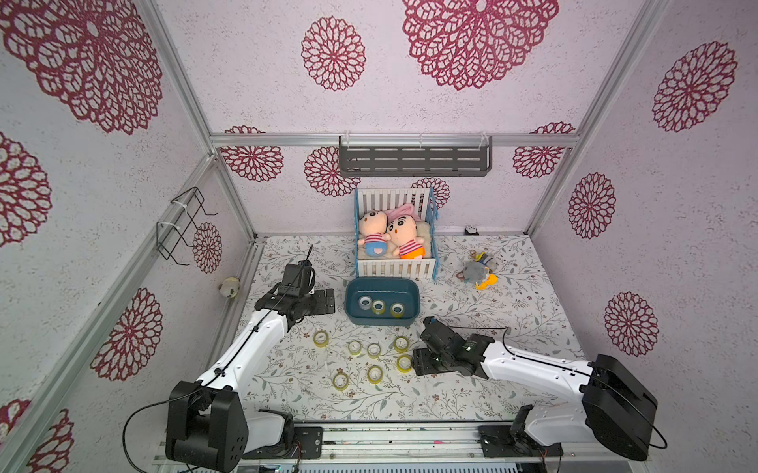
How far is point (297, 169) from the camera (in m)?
1.054
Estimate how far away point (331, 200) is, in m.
1.154
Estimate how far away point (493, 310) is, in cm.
101.1
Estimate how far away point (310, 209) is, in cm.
118.9
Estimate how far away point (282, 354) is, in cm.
91.1
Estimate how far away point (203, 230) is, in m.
0.949
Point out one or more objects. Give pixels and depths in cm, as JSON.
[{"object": "yellow tape roll", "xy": [321, 338], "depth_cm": 94.5}]
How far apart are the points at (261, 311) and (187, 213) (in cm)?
44.9
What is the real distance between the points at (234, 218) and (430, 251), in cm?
78.2
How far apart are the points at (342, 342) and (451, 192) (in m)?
0.696
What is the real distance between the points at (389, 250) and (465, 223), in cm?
39.3
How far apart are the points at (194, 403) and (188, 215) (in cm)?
57.3
